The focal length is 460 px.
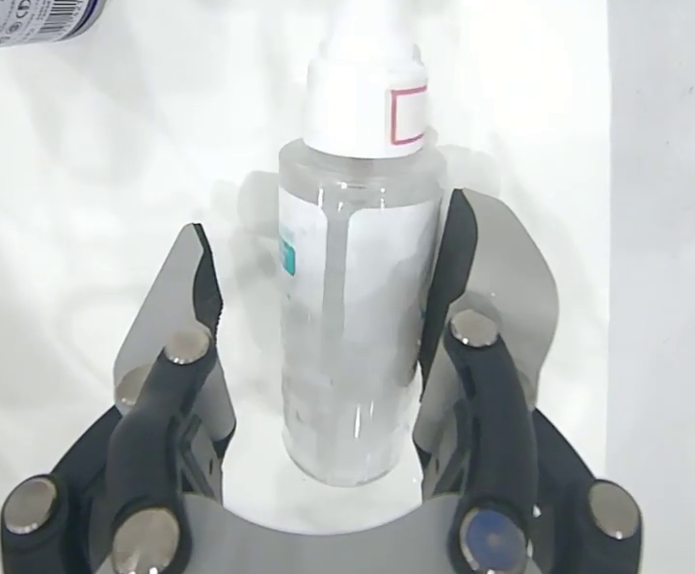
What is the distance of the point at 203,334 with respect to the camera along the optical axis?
9.0 centimetres

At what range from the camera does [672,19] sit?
52.0cm

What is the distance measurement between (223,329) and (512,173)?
4.48 inches

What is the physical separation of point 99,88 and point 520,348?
0.134 meters

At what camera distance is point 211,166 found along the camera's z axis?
139 millimetres

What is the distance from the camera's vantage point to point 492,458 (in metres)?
0.071

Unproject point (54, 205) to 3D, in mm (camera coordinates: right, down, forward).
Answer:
(-104, -27, 159)

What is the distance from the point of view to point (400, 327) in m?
0.107

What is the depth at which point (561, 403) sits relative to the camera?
16.0cm

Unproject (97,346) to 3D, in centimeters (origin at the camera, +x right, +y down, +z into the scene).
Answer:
(-10.2, 2.5, 19.5)

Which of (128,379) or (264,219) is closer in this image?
(128,379)

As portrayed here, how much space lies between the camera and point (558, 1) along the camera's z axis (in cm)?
9.8

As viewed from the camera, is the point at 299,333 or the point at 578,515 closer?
the point at 578,515

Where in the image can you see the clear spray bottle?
(358, 294)

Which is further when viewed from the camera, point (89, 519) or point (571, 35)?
point (571, 35)

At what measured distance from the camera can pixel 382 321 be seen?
0.341ft

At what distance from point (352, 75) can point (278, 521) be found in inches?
8.35

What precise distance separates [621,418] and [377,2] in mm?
940
